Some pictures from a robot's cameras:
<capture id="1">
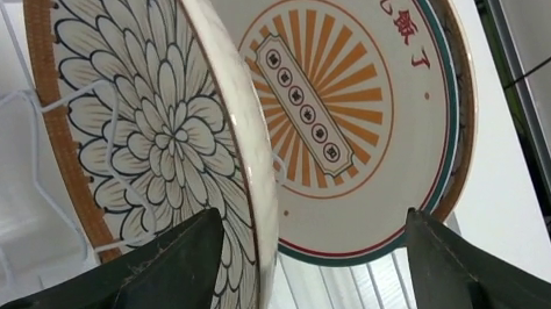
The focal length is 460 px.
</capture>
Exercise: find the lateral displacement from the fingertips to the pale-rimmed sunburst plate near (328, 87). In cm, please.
0.6 cm right.
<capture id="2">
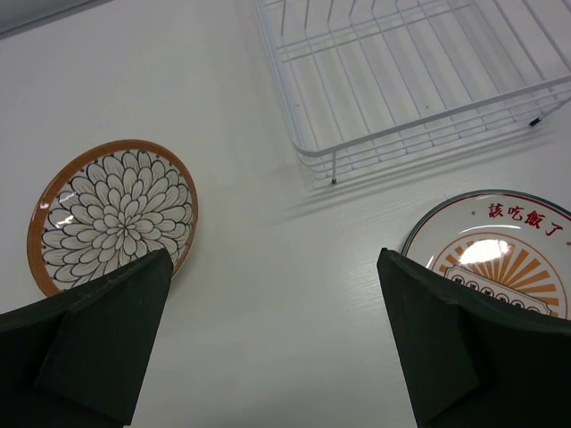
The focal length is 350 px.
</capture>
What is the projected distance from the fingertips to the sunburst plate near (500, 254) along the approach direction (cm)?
10.7 cm.
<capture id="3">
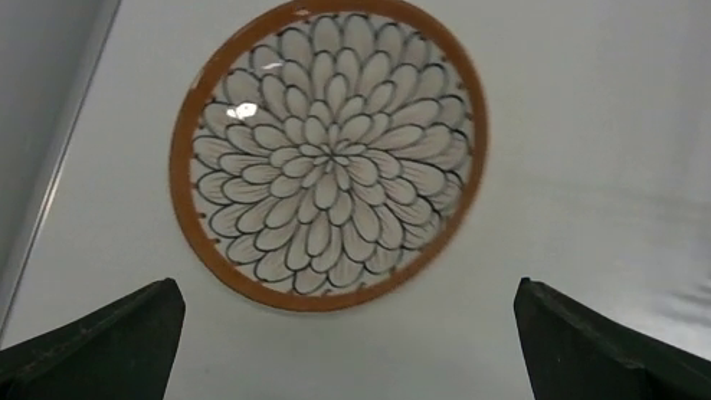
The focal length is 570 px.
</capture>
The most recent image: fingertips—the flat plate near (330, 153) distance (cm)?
22.6 cm.
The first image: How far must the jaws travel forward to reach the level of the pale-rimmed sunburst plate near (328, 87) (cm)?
12.6 cm.
